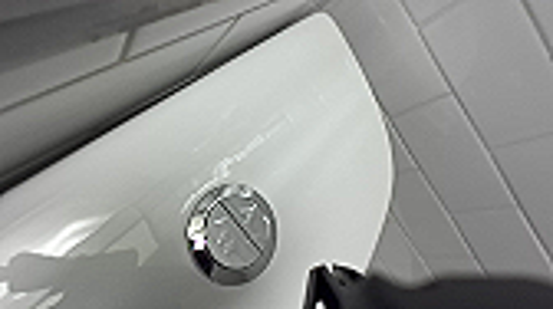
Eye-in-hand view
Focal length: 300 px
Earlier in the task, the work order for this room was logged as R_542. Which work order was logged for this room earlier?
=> The work order logged earlier was R_542.
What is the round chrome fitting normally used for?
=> Flushing a toilet
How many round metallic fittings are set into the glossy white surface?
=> There is one round metallic fitting.
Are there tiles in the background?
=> Yes, there are tiles.
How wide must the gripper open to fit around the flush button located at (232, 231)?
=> Around 56 millimetres, I'd say.
